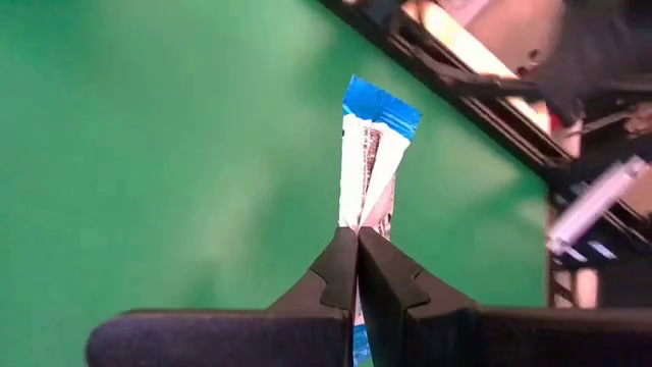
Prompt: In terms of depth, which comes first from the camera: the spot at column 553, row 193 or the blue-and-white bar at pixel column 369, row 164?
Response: the blue-and-white bar at pixel column 369, row 164

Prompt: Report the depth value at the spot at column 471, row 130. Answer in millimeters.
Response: around 446 millimeters

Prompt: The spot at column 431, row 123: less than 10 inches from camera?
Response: no

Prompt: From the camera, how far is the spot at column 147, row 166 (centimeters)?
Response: around 24 centimeters

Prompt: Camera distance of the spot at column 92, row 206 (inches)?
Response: around 9 inches

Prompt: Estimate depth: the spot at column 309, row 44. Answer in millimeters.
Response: around 360 millimeters

